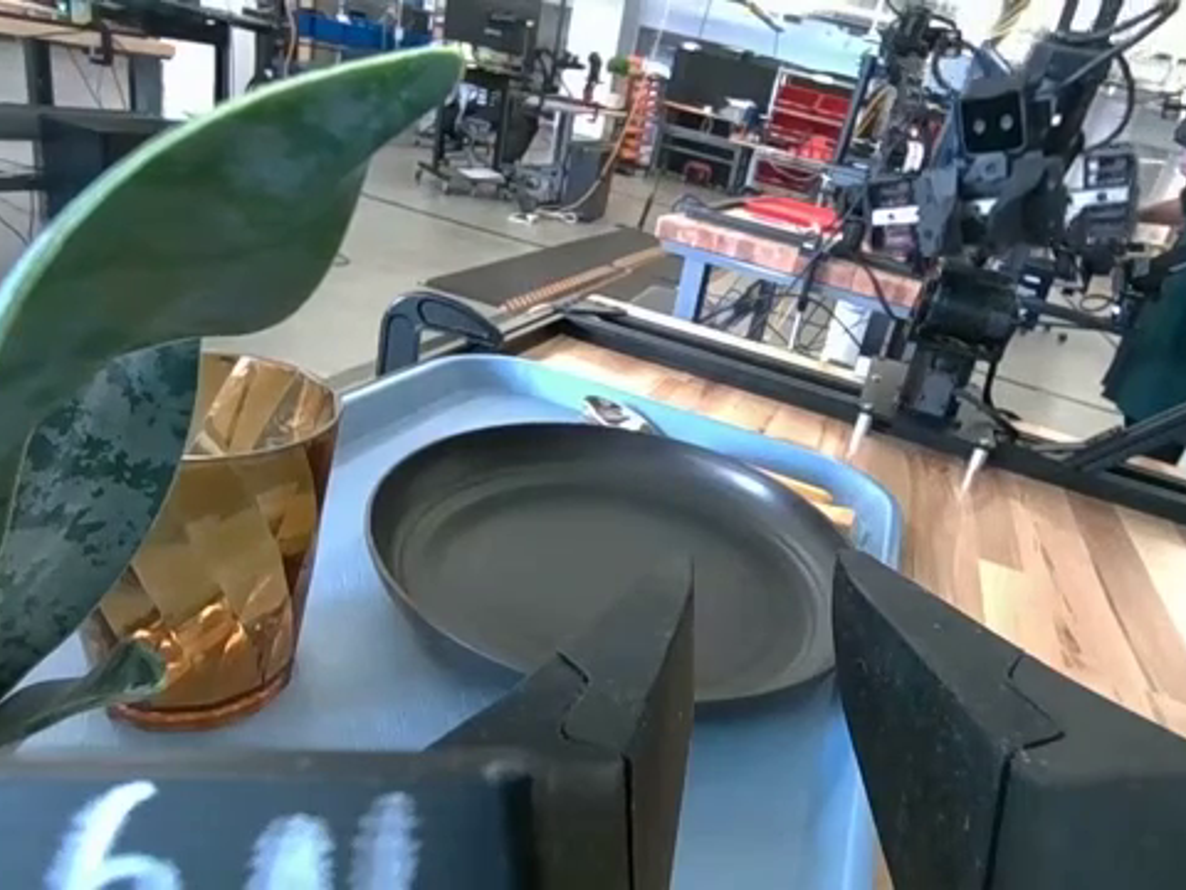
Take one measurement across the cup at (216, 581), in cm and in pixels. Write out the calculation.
True size ≈ 13.0 cm
Opposite edges: (152, 727), (308, 377)
Apparent size = √((308 − 152)² + (727 − 377)²) = 383 px
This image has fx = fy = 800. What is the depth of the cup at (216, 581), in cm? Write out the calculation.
Depth = focal length × true size ÷ apparent size = 800 × 13.0 ÷ 383 = 27.2 cm
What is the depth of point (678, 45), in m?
4.822
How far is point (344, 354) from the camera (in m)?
2.884
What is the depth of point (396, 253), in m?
4.214
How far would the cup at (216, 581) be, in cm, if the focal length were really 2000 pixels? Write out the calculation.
Depth = focal length × true size ÷ apparent size = 2000 × 13.0 ÷ 383 = 67.9 cm
